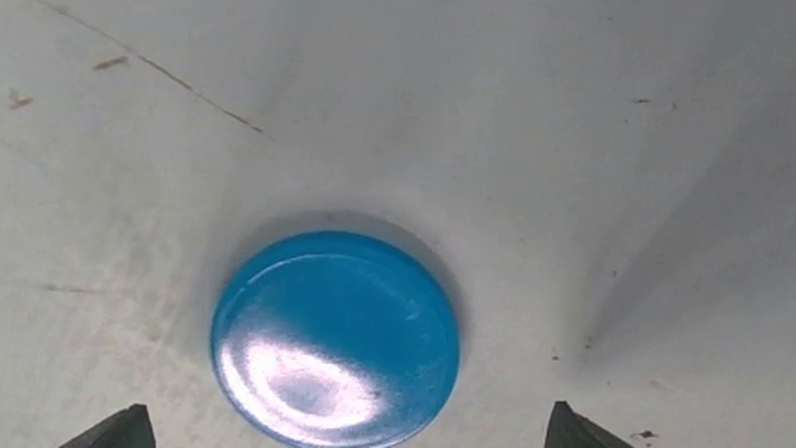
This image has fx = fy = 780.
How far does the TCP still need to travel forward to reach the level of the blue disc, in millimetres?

16 mm

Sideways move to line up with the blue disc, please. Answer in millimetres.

2 mm left

